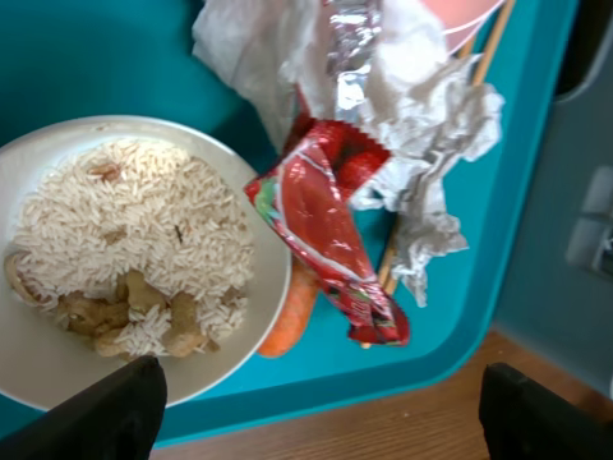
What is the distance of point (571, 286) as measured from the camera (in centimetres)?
24.5

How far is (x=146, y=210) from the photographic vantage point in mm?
175

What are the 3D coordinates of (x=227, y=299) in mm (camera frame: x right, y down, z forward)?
(-35, 32, 190)

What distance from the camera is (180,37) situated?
6.94 inches

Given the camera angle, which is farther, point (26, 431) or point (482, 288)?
point (482, 288)

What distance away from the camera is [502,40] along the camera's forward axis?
0.238 m

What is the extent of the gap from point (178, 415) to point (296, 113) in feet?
0.602

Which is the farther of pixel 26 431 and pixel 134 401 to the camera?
pixel 134 401

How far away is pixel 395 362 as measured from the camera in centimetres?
28.9

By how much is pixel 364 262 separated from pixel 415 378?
16.9 cm

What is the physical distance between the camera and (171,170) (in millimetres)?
180

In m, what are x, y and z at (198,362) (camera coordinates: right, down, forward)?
(-0.048, 0.059, 0.186)

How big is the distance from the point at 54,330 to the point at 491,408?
173 millimetres

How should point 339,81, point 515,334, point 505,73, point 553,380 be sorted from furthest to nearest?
point 553,380 → point 515,334 → point 505,73 → point 339,81

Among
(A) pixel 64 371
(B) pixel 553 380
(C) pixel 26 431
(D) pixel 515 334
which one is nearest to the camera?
(C) pixel 26 431

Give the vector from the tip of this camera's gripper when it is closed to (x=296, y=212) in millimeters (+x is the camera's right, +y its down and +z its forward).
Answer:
(-6, -40, 45)

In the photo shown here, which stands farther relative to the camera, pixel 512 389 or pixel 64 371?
pixel 64 371

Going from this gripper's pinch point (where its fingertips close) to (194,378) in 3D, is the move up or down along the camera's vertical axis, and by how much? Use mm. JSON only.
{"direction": "down", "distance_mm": 31}

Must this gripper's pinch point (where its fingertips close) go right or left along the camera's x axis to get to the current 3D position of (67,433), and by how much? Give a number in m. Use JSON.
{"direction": "left", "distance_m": 0.039}

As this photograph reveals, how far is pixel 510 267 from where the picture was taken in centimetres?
28.4

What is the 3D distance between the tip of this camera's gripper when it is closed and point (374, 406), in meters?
0.232

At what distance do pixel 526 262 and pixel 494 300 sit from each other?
3.6 centimetres

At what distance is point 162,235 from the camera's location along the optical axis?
0.579 feet

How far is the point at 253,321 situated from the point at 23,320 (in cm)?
9.2

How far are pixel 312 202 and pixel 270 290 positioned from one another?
0.196 ft

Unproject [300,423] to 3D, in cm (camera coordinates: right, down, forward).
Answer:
(-0.4, 13.0, 27.8)

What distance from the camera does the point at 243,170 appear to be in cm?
15.4
